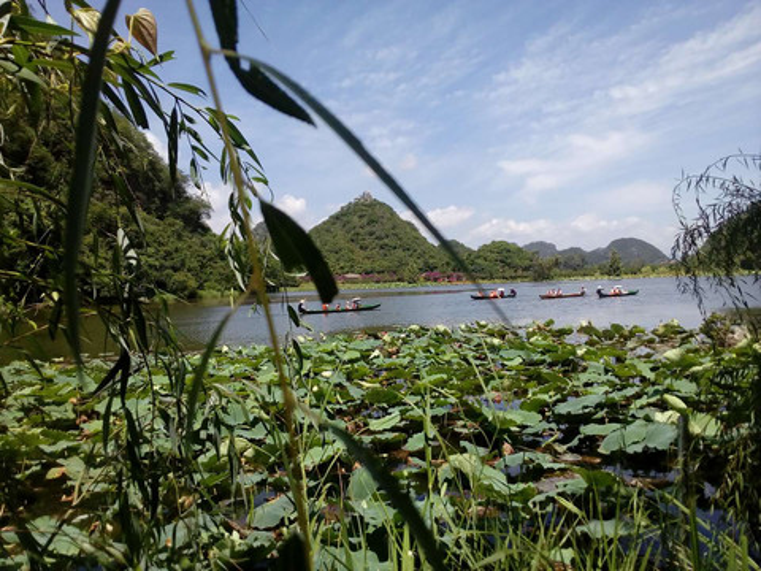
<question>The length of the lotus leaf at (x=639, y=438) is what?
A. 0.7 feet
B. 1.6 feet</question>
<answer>B</answer>
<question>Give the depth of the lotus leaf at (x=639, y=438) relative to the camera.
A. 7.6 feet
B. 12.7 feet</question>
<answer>B</answer>
